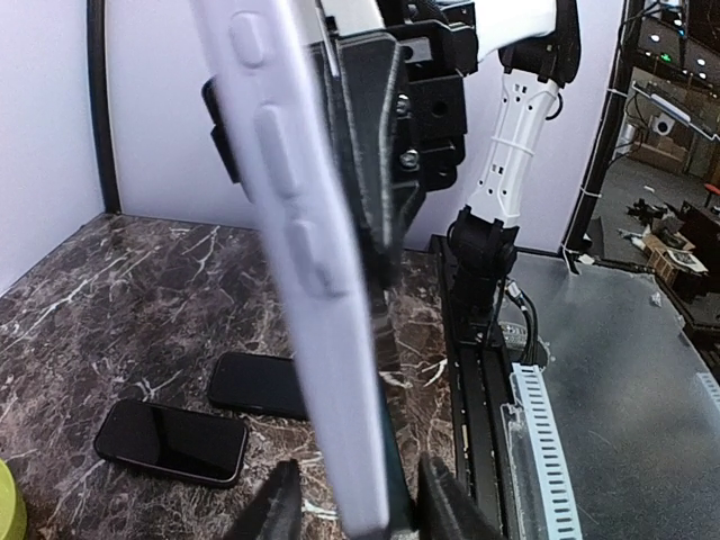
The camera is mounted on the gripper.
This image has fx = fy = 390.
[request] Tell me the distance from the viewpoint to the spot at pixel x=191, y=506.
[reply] Approx. 276 mm.
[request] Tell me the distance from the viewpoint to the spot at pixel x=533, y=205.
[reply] Approx. 682 mm.
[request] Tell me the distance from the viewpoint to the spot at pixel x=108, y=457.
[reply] Approx. 287 mm.
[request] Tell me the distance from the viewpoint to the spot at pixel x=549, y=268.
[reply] Approx. 681 mm.
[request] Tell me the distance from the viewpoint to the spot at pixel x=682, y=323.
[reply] Approx. 557 mm.
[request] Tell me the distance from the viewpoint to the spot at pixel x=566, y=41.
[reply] Approx. 330 mm.
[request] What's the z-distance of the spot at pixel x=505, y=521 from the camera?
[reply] Approx. 286 mm.
